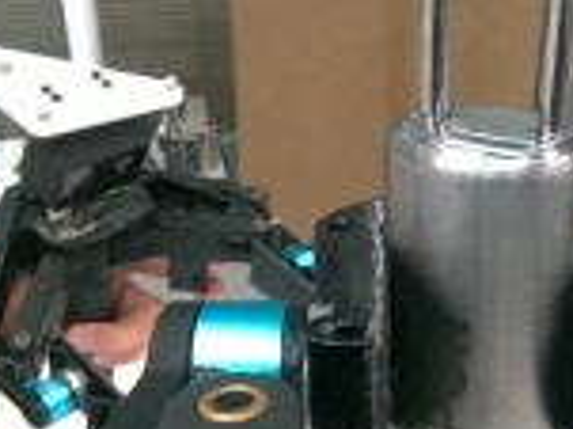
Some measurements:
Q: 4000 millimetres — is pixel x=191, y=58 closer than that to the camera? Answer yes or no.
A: Yes
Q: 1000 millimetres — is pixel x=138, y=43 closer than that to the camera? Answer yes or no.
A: No
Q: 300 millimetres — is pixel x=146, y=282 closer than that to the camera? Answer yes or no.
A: No
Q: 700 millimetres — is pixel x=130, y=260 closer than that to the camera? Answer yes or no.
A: Yes
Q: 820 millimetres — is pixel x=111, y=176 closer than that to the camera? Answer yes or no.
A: Yes
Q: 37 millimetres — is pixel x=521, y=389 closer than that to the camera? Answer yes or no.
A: No
